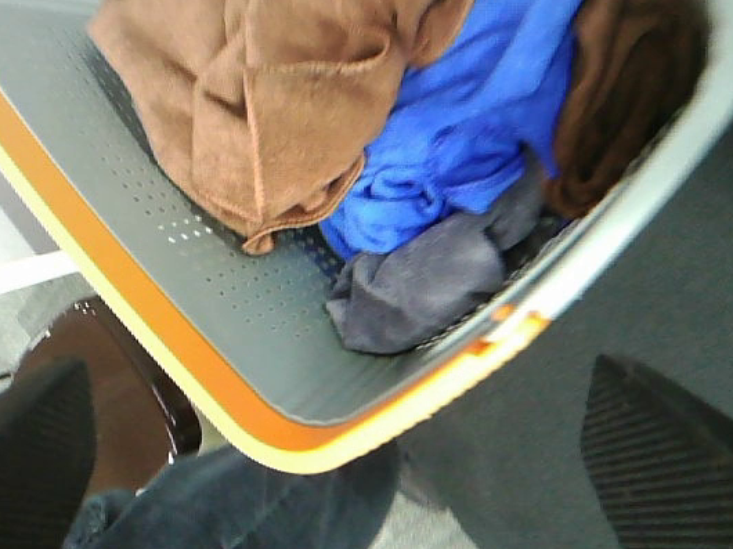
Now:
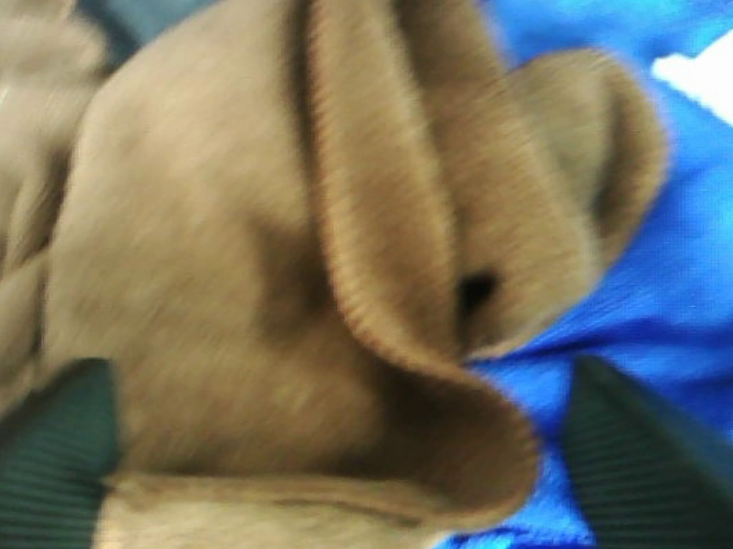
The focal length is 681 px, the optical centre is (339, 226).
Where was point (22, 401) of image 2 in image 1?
on the gripper
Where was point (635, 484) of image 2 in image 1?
on the gripper
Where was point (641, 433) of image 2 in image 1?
on the gripper
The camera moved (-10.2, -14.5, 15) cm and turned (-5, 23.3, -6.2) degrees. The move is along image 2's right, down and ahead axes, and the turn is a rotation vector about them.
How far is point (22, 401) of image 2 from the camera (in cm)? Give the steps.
Same point in image 1: it moves with the camera, so can't triangulate
Depth ≈ 9.9 cm
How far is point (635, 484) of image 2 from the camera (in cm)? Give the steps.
Same point in image 1: it moves with the camera, so can't triangulate
Depth ≈ 9.5 cm
